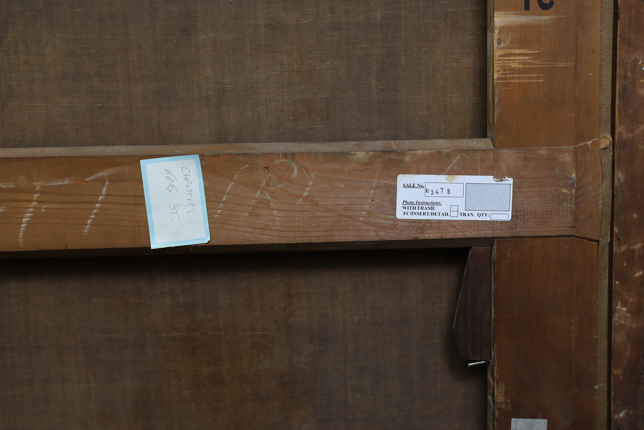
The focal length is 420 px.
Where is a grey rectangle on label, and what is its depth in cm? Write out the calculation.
Pixel: (487, 197)
Edge pixels: (465, 197), (509, 197)
Span in pixels = 509 - 465 = 44 px
Real span: about 3.5 cm
Distance from the camera = focal length * real span / span in pixels = 420 * 3.5 / 44 = 33.4 cm
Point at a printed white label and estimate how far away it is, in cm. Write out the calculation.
Pixel: (453, 198)
Edge pixels: (396, 197), (511, 199)
Span in pixels = sqrt((511 - 396)^2 + (199 - 197)^2) = 115 px
Real span: about 8.9 cm
Distance from the camera = focal length * real span / span in pixels = 420 * 8.9 / 115 = 32.5 cm
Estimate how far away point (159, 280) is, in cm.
36.6
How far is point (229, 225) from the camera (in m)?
0.330
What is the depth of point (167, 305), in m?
0.367
